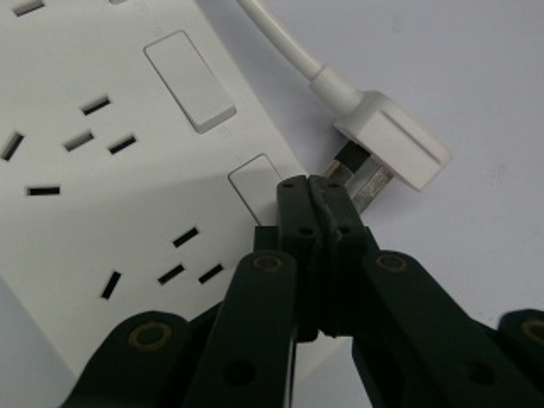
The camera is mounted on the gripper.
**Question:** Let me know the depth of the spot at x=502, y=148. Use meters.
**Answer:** Maybe 0.170 meters.

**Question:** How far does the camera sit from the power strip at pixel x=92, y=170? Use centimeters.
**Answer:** Approximately 10.1 centimeters.

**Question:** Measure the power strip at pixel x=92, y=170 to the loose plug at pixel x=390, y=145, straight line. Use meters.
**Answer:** The distance is about 0.089 meters.

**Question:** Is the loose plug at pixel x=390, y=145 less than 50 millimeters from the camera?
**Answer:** No.

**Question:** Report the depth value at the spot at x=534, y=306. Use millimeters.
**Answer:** Roughly 166 millimeters from the viewpoint.

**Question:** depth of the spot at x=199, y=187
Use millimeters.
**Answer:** The camera is 108 millimeters from the spot at x=199, y=187.

